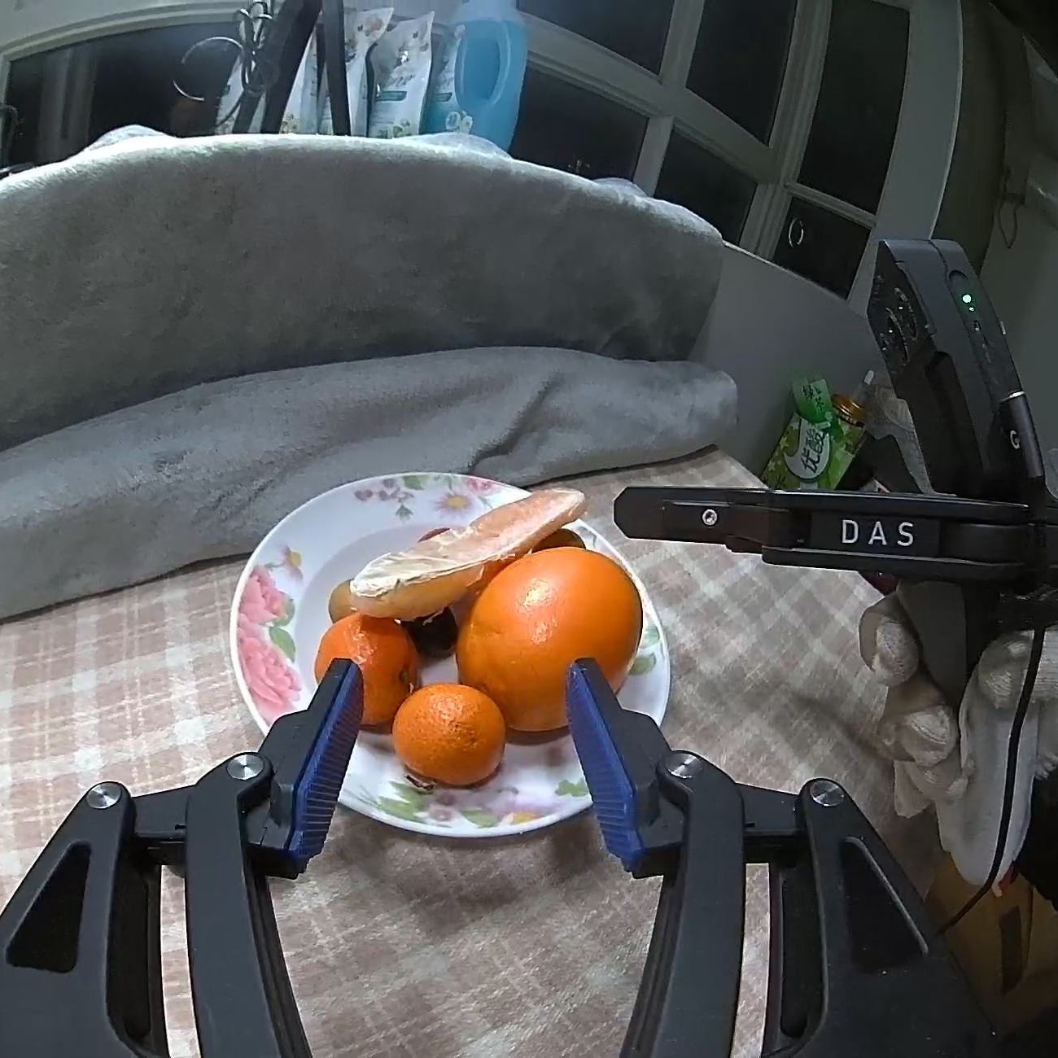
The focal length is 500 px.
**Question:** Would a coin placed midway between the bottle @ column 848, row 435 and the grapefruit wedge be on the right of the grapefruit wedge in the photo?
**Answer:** yes

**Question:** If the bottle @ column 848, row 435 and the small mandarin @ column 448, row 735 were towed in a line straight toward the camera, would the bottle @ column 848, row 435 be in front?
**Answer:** no

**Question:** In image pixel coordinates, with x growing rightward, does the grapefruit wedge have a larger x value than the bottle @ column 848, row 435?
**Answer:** no

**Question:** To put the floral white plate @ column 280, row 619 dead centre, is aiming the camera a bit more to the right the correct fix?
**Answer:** no

